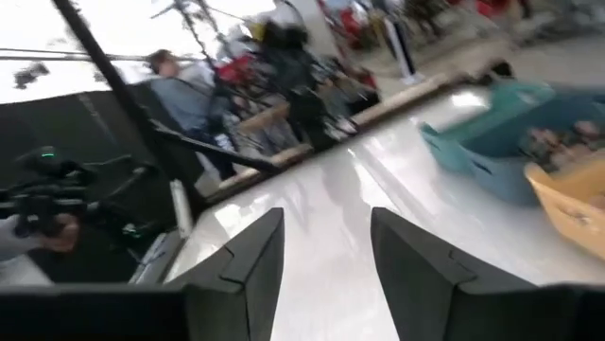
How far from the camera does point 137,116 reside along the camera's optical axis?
0.716 m

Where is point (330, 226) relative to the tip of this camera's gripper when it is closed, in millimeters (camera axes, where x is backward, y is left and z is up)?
(-340, -31, -67)

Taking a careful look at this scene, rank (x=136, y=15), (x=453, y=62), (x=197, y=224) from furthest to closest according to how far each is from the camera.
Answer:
(x=453, y=62) > (x=136, y=15) > (x=197, y=224)

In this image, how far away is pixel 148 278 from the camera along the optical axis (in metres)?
0.581

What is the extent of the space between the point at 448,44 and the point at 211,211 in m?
4.943

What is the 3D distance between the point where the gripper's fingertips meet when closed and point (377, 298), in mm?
224

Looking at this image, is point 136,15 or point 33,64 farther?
point 136,15

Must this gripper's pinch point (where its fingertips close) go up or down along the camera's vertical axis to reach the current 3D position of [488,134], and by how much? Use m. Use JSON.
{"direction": "up", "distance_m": 0.060}

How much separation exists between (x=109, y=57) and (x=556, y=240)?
83.6cm

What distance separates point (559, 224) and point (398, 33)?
4.828 meters

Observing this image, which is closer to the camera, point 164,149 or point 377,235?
point 377,235

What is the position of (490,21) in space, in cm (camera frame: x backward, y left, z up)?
(-421.8, -261.6, 203.9)

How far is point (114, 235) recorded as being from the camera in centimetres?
84.0

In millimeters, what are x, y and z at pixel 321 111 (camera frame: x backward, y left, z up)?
(-722, -47, 134)

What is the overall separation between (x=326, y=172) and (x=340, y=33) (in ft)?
15.869

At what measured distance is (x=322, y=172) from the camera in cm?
65.0

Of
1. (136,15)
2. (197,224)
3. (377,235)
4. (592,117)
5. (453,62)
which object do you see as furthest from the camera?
(453,62)

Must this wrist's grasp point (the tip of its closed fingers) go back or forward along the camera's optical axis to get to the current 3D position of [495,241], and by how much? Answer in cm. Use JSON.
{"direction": "forward", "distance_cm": 17.9}

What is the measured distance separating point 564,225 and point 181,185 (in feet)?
2.381

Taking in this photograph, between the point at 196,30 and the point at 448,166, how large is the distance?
3690 mm

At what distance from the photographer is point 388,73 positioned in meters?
4.823

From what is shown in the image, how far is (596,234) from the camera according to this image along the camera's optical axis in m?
0.212

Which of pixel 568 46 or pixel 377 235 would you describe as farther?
pixel 568 46

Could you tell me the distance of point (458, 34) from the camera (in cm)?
470.2

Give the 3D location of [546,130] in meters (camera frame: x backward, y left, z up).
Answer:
(-0.359, -0.290, 0.045)

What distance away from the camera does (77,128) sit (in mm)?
2985

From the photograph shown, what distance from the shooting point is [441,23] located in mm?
4991
